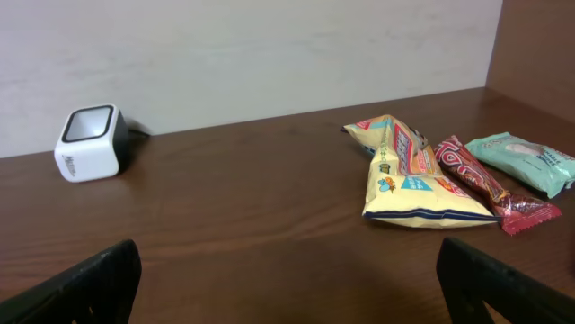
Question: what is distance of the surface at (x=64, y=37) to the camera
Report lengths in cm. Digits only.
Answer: 48.6

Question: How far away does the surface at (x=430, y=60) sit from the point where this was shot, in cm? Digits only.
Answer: 60.8

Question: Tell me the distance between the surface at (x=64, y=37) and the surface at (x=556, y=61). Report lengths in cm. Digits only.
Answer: 83.7

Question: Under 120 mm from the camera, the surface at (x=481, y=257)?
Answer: Yes.

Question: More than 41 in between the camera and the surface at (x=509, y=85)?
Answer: No.

